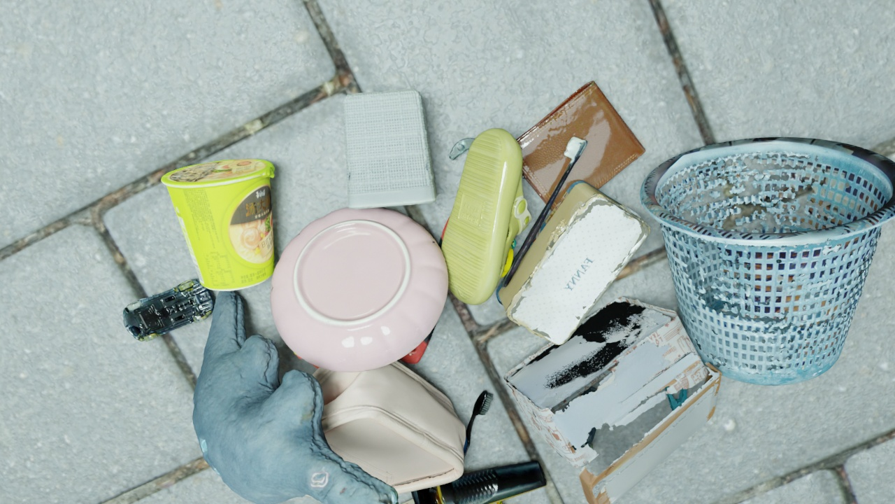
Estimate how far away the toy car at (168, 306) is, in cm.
74.1
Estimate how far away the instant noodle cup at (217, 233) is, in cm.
68.8
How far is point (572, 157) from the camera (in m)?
0.68
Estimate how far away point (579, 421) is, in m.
0.75
